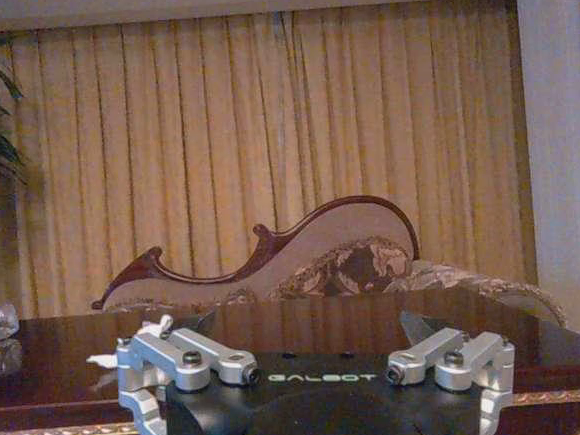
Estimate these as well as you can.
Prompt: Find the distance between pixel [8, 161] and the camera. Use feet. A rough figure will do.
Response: Approximately 7 feet.

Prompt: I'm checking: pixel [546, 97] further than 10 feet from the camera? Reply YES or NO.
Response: NO

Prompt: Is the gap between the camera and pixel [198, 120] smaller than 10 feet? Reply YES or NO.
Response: YES

